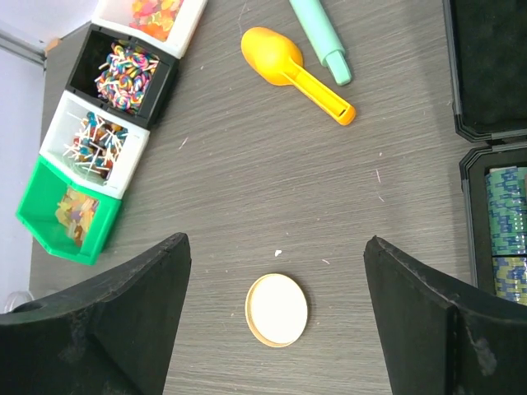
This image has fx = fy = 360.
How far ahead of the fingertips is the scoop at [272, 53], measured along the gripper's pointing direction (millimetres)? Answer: Approx. 348 millimetres.
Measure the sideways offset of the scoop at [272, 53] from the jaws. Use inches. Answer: Left by 0.4 inches.
